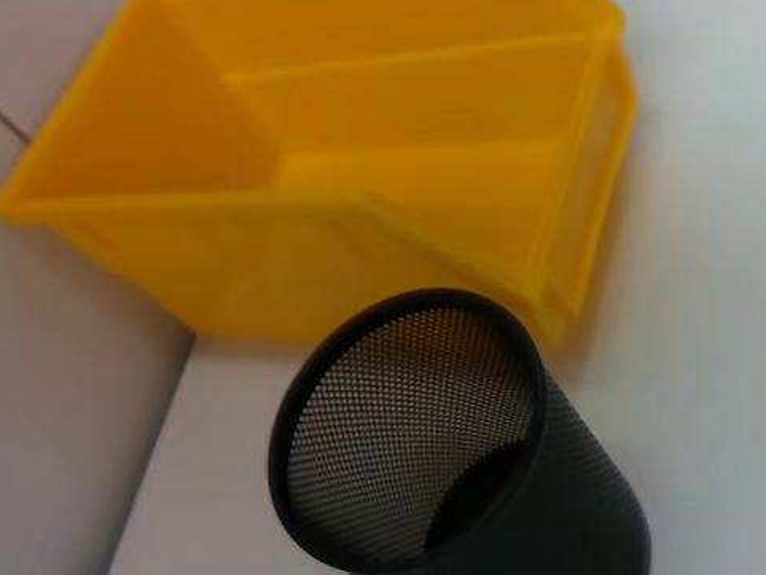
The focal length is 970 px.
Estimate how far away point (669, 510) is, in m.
0.325
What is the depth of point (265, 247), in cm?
35.4
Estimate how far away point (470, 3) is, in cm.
39.6
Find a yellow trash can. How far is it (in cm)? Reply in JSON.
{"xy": [316, 128], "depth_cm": 49.5}
